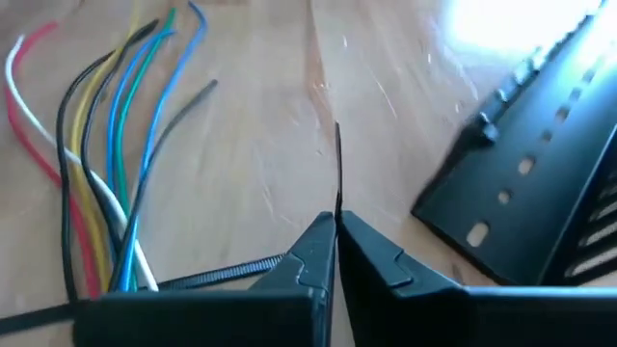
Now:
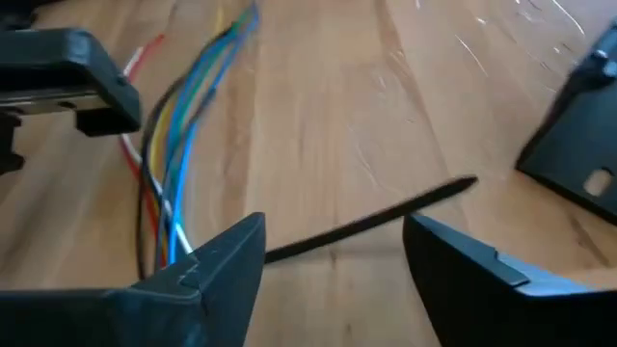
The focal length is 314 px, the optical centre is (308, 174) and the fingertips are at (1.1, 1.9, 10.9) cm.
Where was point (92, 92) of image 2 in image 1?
out of view
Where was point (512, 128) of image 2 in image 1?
[412, 175]
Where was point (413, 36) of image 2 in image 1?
[336, 71]
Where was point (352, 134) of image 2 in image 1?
[258, 158]
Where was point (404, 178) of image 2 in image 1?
[303, 211]
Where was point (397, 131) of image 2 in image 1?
[305, 162]
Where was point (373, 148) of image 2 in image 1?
[278, 176]
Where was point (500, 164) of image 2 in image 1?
[398, 207]
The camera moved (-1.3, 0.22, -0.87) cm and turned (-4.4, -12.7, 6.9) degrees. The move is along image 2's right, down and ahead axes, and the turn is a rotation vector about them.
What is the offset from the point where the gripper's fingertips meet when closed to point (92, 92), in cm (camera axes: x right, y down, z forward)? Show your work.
Match in image 1: out of view, so can't triangulate
Estimated depth ≈ 12.3 cm
Right of the camera ≈ -8.6 cm
Down from the camera ≈ -3.3 cm
Offset = (right, down, depth) - fingertips = (-8.6, -3.3, 12.3) - (1.1, 1.9, 10.9) = (-9.7, -5.2, 1.4) cm
Is that point where the fingertips would close? no
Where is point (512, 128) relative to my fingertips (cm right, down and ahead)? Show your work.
Match in image 1: (412, 175)
Lens distortion: small, but the parallax is too slight for a reliable depth
Estimated depth ≈ 13.3 cm
Right of the camera ≈ 8.8 cm
Down from the camera ≈ -2.0 cm
Offset = (right, down, depth) - fingertips = (8.8, -2.0, 13.3) - (1.1, 1.9, 10.9) = (7.7, -3.9, 2.4) cm
Is that point where the fingertips would close? no
